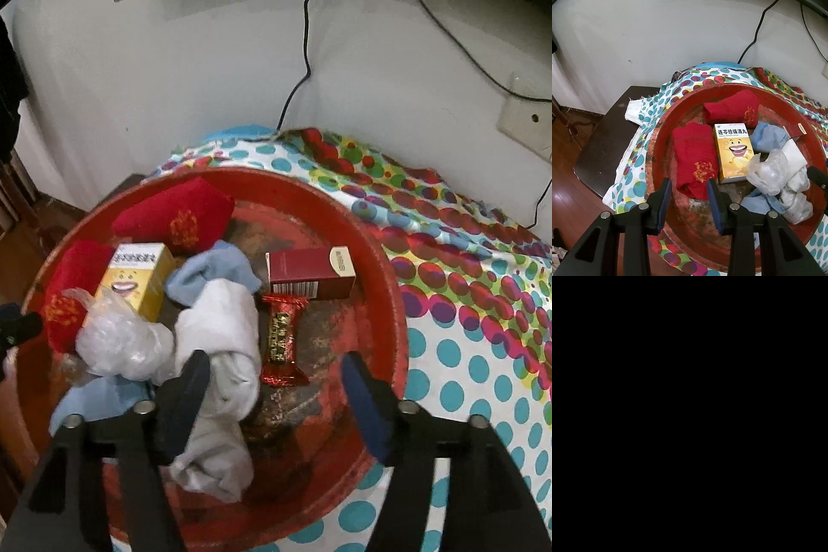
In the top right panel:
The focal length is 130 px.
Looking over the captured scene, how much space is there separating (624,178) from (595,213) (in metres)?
0.917

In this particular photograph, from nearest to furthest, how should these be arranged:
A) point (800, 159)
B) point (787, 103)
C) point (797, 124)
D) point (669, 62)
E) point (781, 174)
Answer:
1. point (781, 174)
2. point (800, 159)
3. point (797, 124)
4. point (787, 103)
5. point (669, 62)

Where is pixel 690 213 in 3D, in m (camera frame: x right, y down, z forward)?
(0.000, 0.101, 0.153)

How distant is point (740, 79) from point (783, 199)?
0.275 meters

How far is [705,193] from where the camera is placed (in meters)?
0.139

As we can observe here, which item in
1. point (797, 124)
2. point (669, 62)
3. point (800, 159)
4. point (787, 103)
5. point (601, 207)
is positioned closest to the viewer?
point (800, 159)

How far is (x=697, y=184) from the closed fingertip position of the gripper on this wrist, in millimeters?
14

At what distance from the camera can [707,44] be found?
0.333 m

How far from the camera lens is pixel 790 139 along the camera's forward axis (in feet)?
0.539

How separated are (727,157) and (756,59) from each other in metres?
0.346

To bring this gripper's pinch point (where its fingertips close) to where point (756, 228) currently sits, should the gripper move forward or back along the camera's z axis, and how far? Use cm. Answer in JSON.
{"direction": "back", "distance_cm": 6.9}

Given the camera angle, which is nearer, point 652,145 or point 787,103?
point 652,145

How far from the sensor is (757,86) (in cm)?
28.8

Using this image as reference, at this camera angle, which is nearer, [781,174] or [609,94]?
[781,174]

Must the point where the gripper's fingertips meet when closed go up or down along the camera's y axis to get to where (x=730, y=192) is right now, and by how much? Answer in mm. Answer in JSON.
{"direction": "down", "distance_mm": 34}

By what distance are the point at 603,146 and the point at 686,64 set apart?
41.8 cm

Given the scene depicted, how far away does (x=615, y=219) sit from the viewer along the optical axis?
6.1 centimetres

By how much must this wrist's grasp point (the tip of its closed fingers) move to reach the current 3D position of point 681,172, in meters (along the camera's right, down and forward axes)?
(-0.008, -0.003, 0.018)

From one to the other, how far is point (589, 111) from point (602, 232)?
1455 mm

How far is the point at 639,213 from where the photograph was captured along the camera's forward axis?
0.211ft

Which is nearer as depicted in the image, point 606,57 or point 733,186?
point 733,186

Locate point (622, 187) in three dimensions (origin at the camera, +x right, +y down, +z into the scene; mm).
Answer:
(-113, 81, 187)

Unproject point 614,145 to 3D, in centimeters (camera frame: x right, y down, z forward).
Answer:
(-25.6, 2.1, 39.1)

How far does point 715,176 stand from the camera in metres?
0.158

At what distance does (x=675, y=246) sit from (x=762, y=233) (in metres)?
0.127

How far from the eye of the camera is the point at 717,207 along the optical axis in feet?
0.244

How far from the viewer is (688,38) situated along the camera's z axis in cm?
33.2
